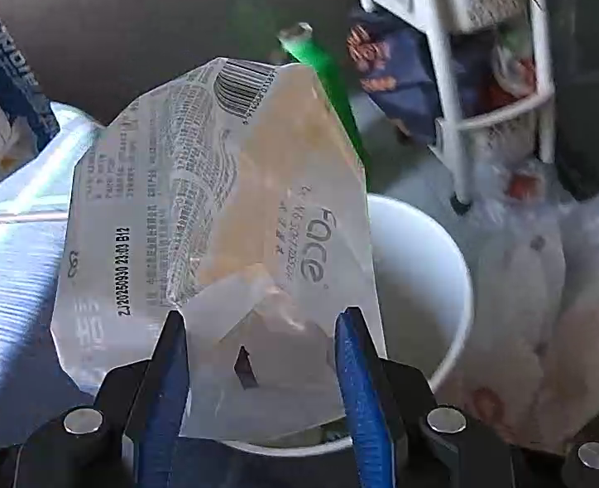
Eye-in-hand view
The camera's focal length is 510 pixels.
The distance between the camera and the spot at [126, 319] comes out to 13.2 centimetres.
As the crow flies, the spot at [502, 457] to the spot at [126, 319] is 10.1 centimetres.
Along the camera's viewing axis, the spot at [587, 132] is 76.0 centimetres out.
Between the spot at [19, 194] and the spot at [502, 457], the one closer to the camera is the spot at [502, 457].
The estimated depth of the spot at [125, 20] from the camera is 102.8 centimetres.
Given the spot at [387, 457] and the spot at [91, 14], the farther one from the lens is the spot at [91, 14].
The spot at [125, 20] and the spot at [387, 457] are 116.8 centimetres apart.
